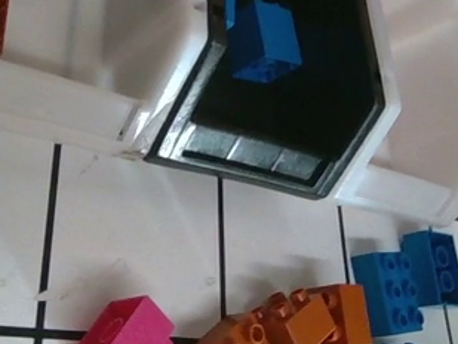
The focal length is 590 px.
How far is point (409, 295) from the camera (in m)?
0.36
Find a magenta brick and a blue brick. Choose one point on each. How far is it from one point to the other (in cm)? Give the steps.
Magenta brick: pixel (129, 335), depth ≈ 23.4 cm
Blue brick: pixel (386, 276), depth ≈ 35.6 cm
Difference across the image ≈ 14.9 cm
Depth difference = 35.6 - 23.4 = 12.2 cm
Straight-line distance = sqrt(difference across the image^2 + depth difference^2) = sqrt(14.9^2 + 12.2^2) = 19.3 cm
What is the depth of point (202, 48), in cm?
25.5
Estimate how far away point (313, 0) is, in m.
0.37
